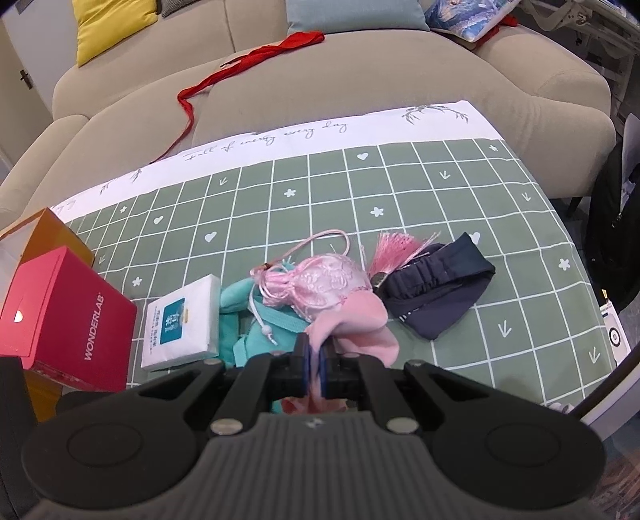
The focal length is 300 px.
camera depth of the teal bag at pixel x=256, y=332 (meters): 0.210
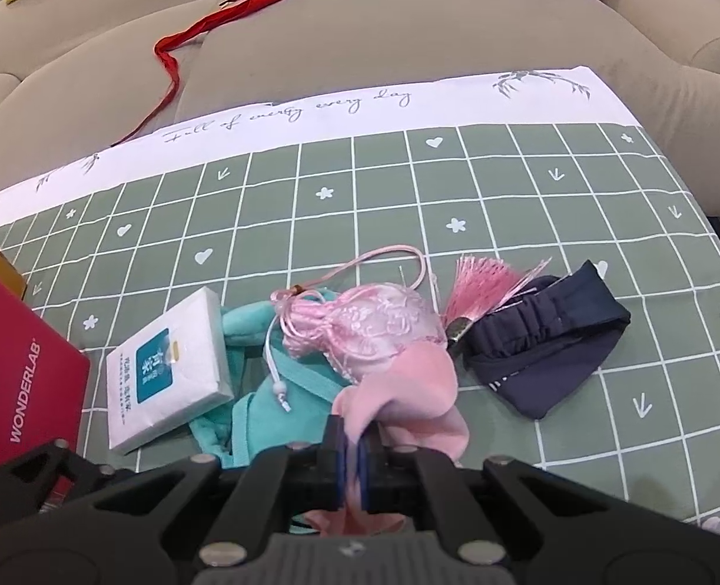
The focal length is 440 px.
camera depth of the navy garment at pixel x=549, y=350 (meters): 0.221
